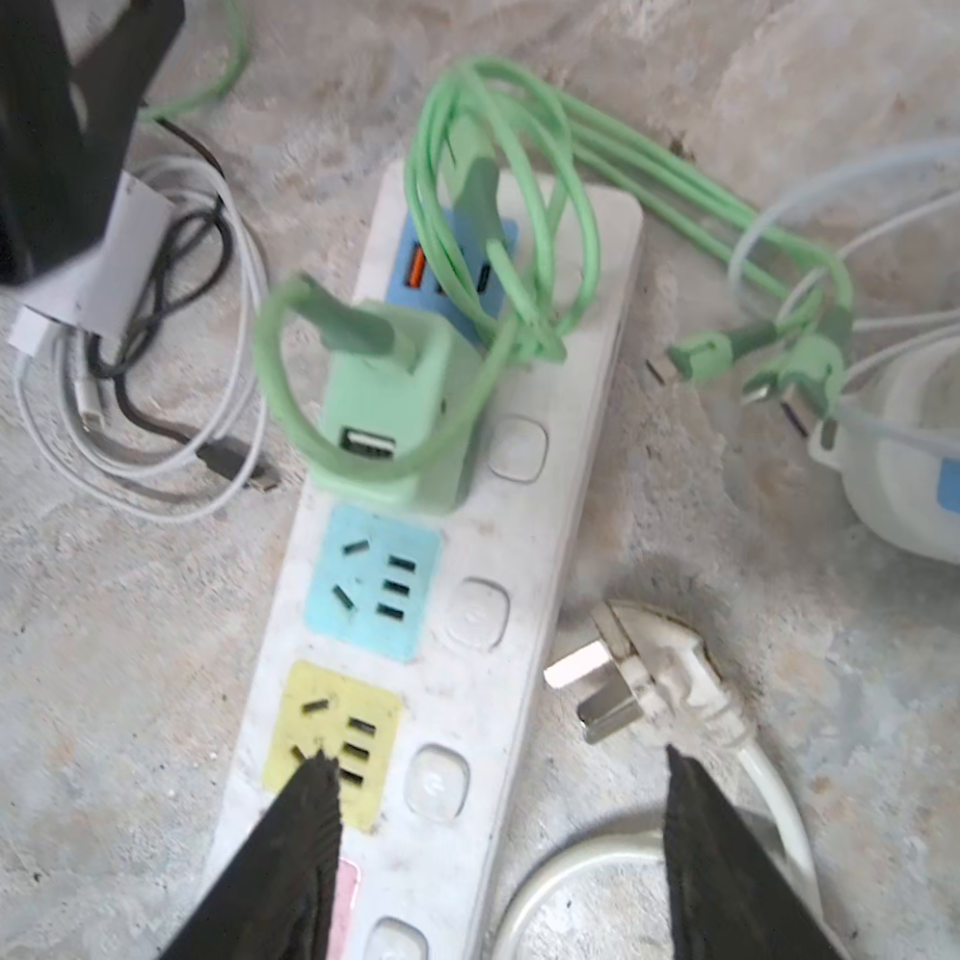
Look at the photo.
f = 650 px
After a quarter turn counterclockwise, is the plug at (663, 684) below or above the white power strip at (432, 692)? above
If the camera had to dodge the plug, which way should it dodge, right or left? left
